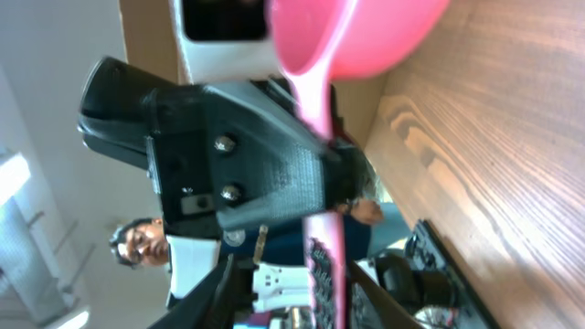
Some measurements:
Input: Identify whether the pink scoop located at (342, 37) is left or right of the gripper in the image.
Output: It's right for the pink scoop located at (342, 37).
